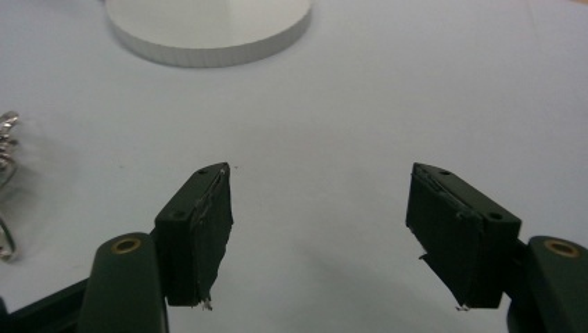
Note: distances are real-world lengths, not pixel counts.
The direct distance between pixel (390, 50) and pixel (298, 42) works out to 7.3 centimeters.
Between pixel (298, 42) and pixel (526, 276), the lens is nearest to pixel (526, 276).
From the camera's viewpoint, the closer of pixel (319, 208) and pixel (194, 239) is pixel (194, 239).
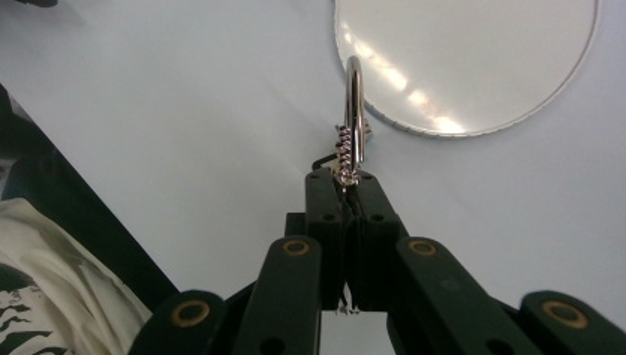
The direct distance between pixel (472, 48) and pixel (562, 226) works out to 14.0 centimeters.
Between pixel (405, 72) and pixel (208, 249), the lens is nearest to pixel (405, 72).
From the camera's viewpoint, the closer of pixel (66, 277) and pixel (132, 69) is pixel (132, 69).
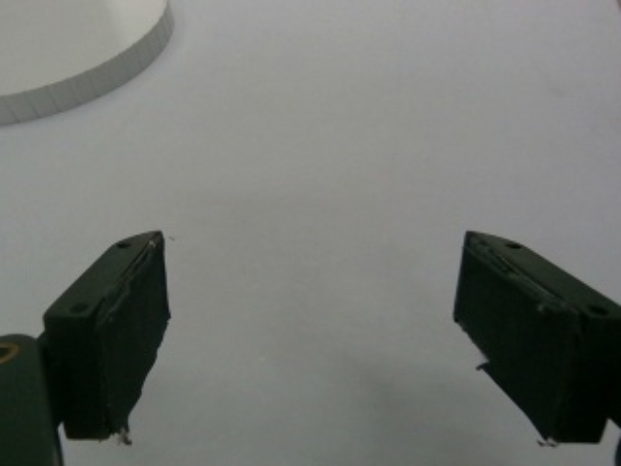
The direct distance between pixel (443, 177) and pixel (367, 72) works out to 8.0 centimeters.
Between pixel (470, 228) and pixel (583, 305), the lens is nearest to pixel (583, 305).
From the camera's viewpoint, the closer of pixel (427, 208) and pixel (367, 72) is pixel (427, 208).
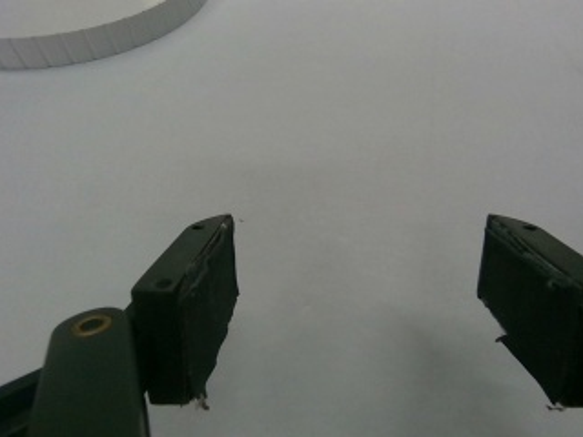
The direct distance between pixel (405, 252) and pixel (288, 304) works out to 4.6 centimeters.
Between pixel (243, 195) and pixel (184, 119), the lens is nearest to pixel (243, 195).
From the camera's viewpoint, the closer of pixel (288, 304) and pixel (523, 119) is pixel (288, 304).
